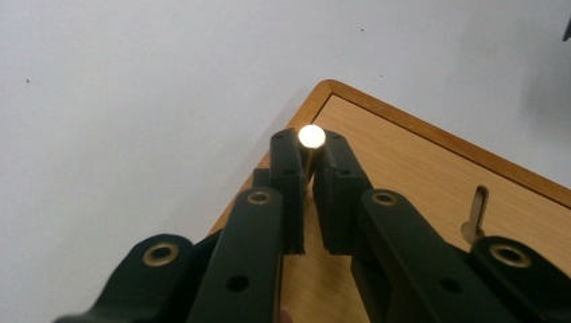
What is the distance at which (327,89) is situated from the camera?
0.145 metres

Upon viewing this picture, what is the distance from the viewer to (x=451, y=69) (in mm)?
191

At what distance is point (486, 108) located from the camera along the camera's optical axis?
177mm

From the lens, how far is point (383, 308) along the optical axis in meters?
0.068

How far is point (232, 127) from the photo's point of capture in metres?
0.156

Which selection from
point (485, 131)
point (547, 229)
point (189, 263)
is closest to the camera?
point (189, 263)

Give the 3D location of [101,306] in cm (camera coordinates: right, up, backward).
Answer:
(-3.2, -2.5, -5.0)

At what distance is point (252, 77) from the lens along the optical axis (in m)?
0.174

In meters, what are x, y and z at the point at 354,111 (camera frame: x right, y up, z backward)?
(0.033, 0.024, -0.139)

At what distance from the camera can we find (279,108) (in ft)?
0.540

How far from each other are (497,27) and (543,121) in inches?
3.47

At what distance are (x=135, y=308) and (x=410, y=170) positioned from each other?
0.368ft

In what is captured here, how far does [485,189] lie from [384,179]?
46 millimetres

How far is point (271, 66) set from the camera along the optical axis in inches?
7.08

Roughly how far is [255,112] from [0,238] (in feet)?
0.408

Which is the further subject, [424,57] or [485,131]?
[424,57]

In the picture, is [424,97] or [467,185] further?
[424,97]

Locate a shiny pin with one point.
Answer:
(310, 136)
